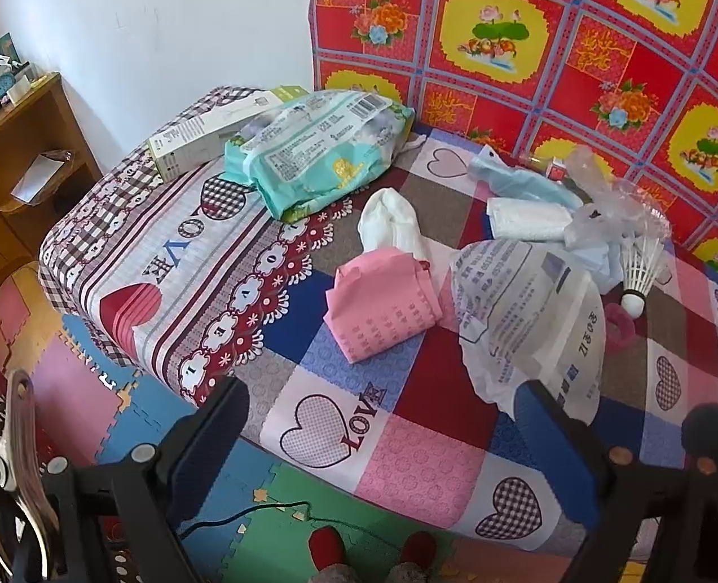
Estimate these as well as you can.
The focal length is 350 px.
Please tell me whether the spot at 628,427 or the spot at 143,64 is farther from the camera.
the spot at 143,64
From where this photo was taken, how far away is the spot at 415,411, in m?
0.227 m
The spot at 272,543 is it farther from camera than the spot at 527,137?
yes
Find the depth of the spot at 516,92. Measure in m.
0.313 m
